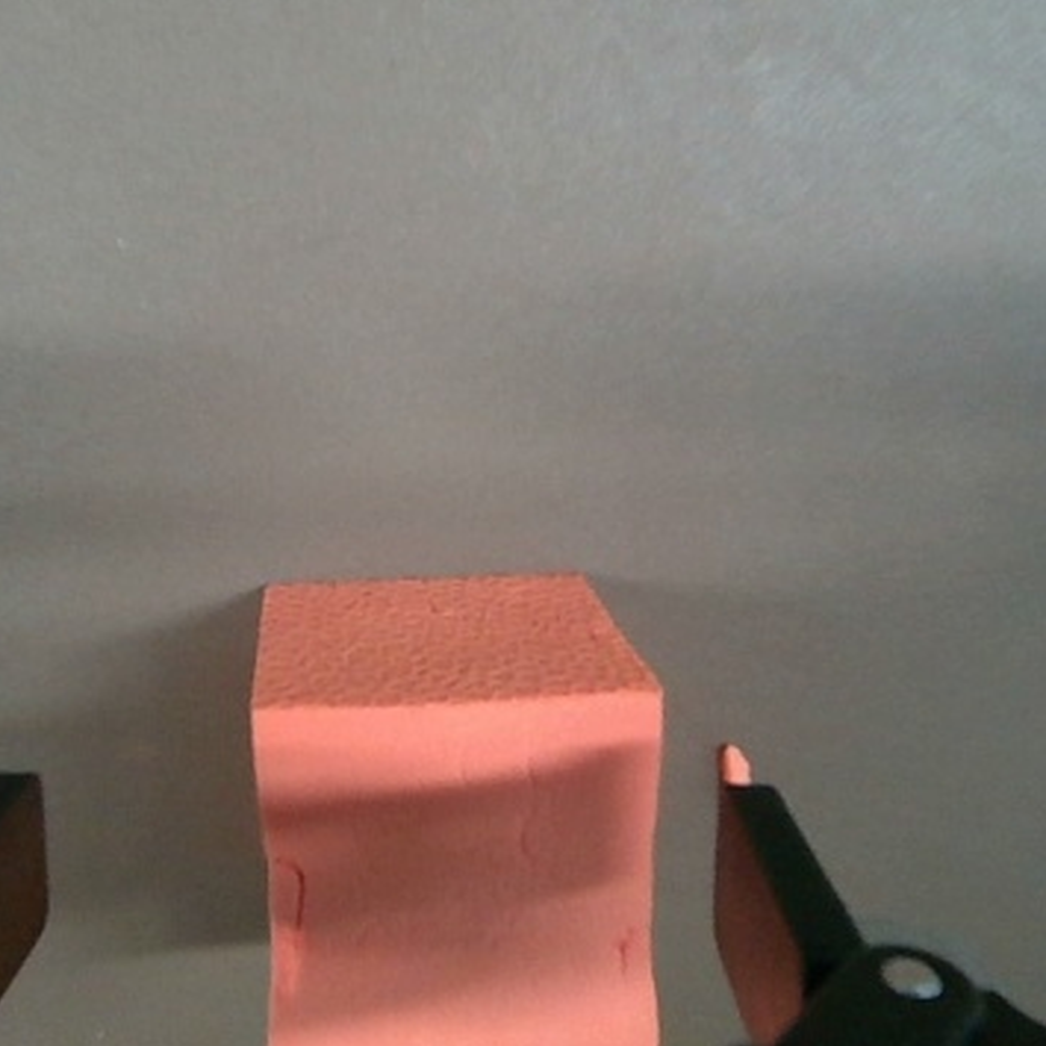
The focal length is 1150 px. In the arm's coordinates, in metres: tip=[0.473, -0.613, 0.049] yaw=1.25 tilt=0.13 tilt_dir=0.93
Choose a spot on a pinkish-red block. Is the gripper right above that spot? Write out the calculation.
Pinkish-red block: pixel (455, 729)
Where the gripper would land: (382, 848)
Gap right in the picture ≈ 0.010 m
Gap up in the picture ≈ 0.019 m
Picture right, in the arm's axes = (cos(yaw), sin(yaw)) = (cos(1.25), sin(1.25)) = (0.315, 0.949)
Picture up, in the arm's axes = (-sin(yaw), cos(yaw)) = (-0.949, 0.315)
Move = gap right * picture right + gap up * picture up = 0.010 * (0.315, 0.949) + 0.019 * (-0.949, 0.315) = (-0.015, 0.015) m
Target = tip + move = (0.473, -0.613) + (-0.015, 0.015) = (0.458, -0.598) m
Distance to move = sqrt((-0.015)^2 + 0.015^2) = 0.021 m
Lined up (within 0.02 m)? 0.021 >= 0.02, so no
